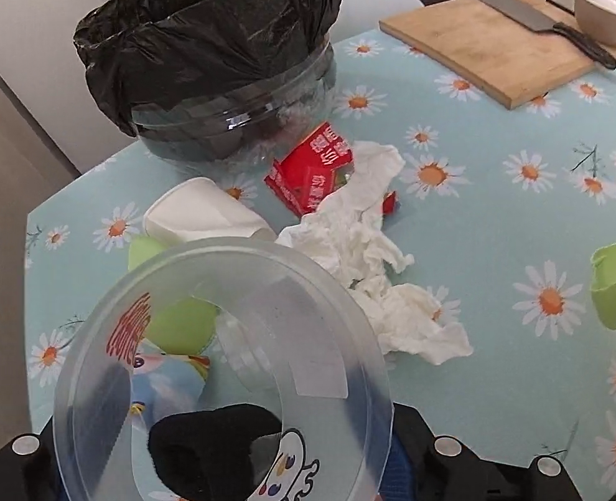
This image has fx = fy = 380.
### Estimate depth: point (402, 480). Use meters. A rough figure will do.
0.07 meters

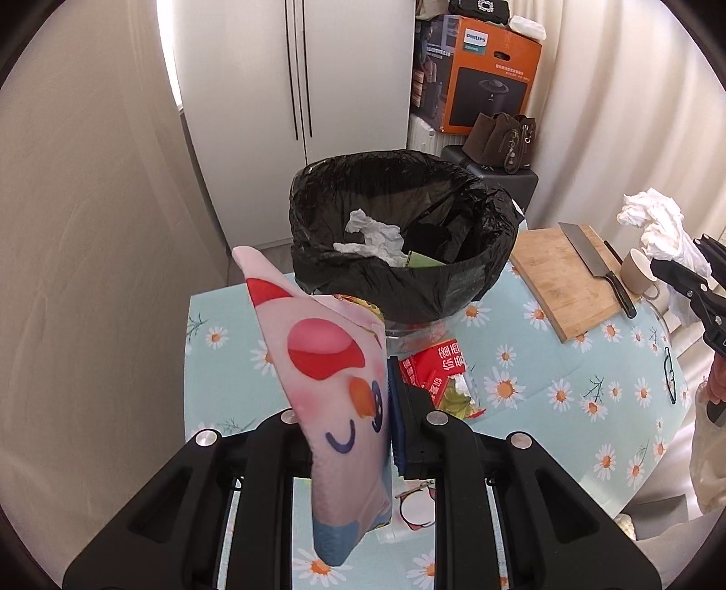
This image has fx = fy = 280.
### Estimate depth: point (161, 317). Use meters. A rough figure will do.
0.61 meters

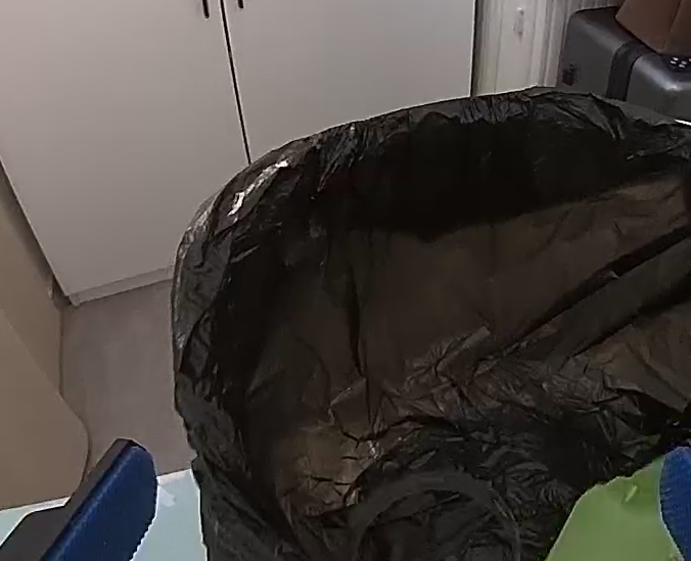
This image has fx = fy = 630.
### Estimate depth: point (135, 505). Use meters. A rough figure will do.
0.10 meters

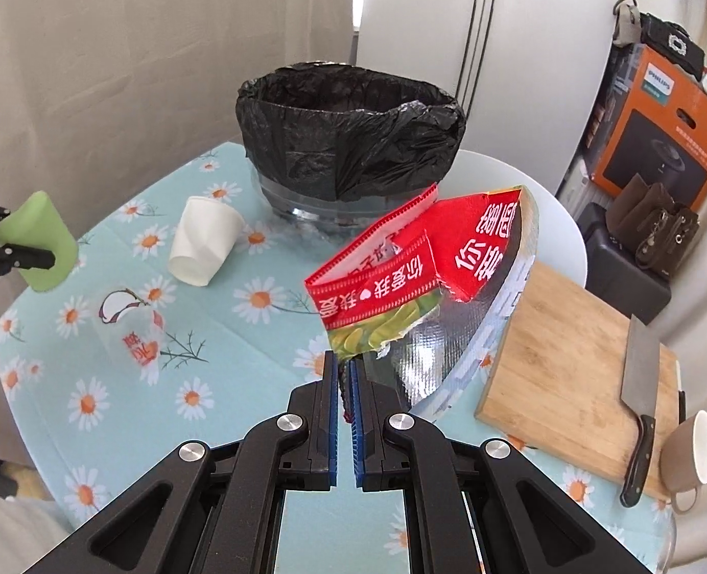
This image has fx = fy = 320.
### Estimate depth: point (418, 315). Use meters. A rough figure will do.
0.12 meters

